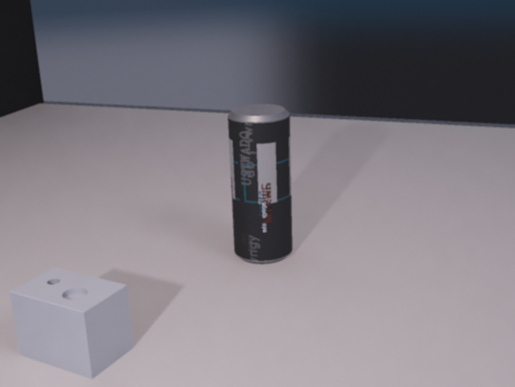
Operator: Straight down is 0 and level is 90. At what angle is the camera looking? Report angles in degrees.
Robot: Approx. 71°
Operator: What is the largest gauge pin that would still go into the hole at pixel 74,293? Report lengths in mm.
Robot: Approx. 17 mm
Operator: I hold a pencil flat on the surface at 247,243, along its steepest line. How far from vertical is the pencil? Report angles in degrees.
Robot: Approx. 0°
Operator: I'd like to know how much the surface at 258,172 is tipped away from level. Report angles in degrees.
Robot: Approx. 90°
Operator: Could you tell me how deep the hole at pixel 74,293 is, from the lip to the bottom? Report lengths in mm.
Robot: Approx. 4 mm
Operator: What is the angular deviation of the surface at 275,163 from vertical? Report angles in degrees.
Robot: Approx. 0°
